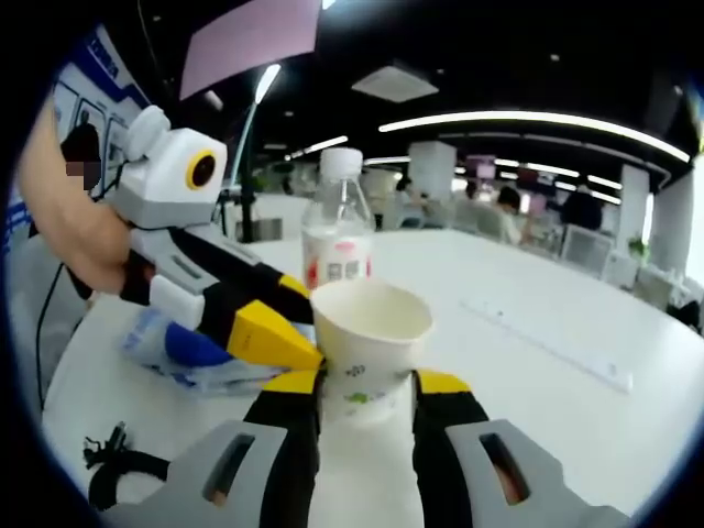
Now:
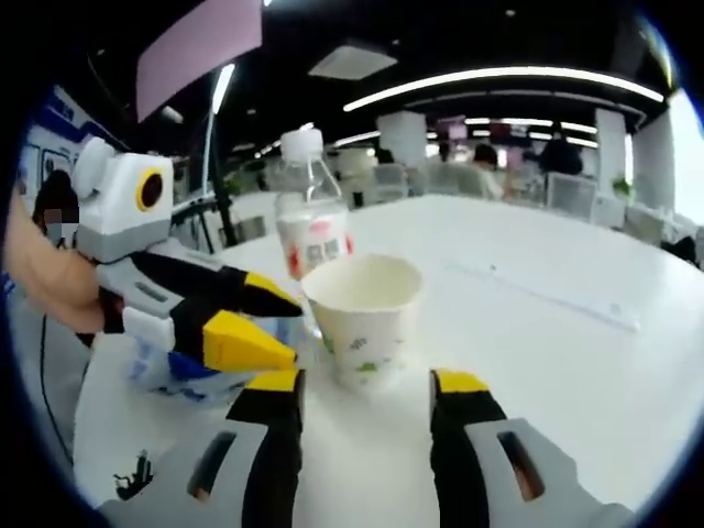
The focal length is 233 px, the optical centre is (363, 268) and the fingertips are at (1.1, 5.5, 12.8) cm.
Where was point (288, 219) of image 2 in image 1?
[316, 233]
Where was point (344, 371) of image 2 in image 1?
[333, 397]
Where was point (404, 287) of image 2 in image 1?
[413, 324]
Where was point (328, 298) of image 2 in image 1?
[336, 317]
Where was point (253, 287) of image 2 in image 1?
[287, 289]
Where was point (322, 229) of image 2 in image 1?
[347, 249]
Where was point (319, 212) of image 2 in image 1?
[346, 232]
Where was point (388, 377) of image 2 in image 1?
[378, 412]
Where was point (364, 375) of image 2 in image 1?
[353, 405]
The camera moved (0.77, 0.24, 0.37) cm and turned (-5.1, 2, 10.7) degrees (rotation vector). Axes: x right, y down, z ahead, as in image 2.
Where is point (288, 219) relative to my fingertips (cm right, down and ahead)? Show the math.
Same point in image 1: (316, 233)
Lens distortion: too large to triangulate
Depth: about 16.2 cm
Right of the camera: about -5.5 cm
Down from the camera: about -3.6 cm
Offset = (right, down, depth) - fingertips = (-5.5, -3.6, 16.2) - (1.1, 5.5, 12.8) = (-6.6, -9.1, 3.4) cm
Is that point where the fingertips would close? no
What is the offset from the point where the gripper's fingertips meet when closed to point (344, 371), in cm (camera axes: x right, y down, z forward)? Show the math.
Same point in image 1: (333, 397)
Lens distortion: too large to triangulate
Depth: about 14.2 cm
Right of the camera: about -1.2 cm
Down from the camera: about 6.7 cm
Offset = (right, down, depth) - fingertips = (-1.2, 6.7, 14.2) - (1.1, 5.5, 12.8) = (-2.3, 1.2, 1.4) cm
Is that point where the fingertips would close? maybe
